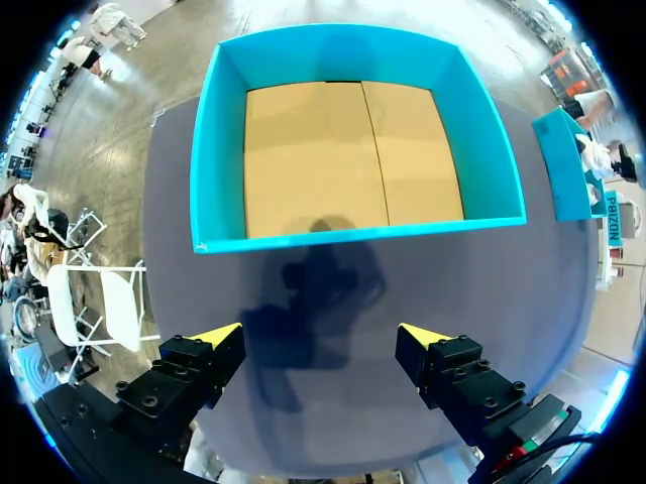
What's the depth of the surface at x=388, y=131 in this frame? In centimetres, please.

approximately 30.5 cm

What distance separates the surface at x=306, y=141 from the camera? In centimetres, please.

approximately 30.5 cm

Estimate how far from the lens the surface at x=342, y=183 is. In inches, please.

approximately 12.1 in

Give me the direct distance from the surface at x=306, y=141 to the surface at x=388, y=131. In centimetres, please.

approximately 13.7 cm

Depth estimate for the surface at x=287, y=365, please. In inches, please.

approximately 12.3 in

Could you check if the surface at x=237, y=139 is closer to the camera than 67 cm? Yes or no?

yes

